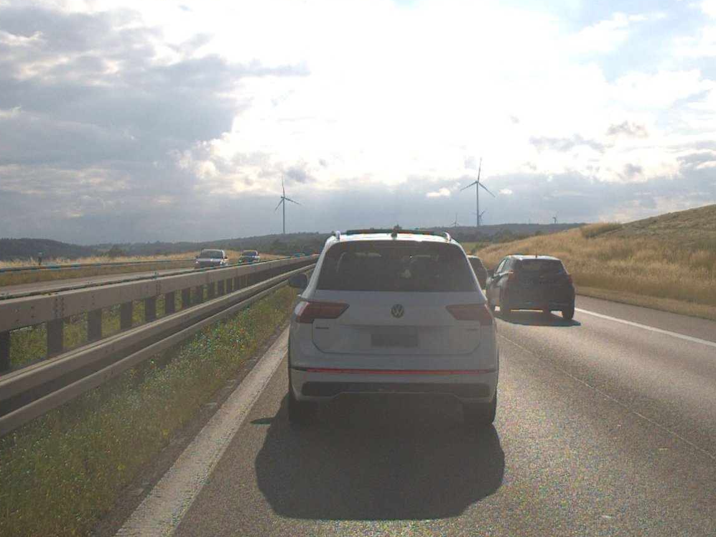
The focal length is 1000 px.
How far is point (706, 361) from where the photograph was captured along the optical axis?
575 inches

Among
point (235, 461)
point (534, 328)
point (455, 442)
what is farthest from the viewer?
point (534, 328)

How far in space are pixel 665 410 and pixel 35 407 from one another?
19.9ft

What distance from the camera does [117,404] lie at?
8.14 meters

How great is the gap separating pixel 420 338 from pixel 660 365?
696 cm

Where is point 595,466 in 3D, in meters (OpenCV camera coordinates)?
(1.75, 1.39, 7.39)

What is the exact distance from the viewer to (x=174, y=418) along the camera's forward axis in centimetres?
900

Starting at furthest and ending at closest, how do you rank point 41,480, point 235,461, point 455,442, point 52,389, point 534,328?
point 534,328, point 455,442, point 235,461, point 52,389, point 41,480

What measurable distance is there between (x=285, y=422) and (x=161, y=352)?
89.7 inches

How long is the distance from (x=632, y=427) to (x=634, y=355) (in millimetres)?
6672

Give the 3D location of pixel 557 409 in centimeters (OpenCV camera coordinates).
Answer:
(195, 132, 982)

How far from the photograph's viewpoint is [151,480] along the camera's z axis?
273 inches

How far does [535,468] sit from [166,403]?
352cm

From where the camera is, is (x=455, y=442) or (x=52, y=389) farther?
(x=455, y=442)

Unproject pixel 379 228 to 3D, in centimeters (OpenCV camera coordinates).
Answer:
(21, -37, 951)

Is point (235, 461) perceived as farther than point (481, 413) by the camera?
No

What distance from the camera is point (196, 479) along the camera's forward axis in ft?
22.4

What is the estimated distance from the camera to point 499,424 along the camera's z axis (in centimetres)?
851

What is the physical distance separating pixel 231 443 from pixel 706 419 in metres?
4.46

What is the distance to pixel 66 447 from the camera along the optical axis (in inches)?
245

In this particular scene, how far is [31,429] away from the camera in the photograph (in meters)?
6.58

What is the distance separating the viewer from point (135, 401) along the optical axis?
8.91 meters

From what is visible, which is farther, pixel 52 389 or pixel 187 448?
pixel 187 448
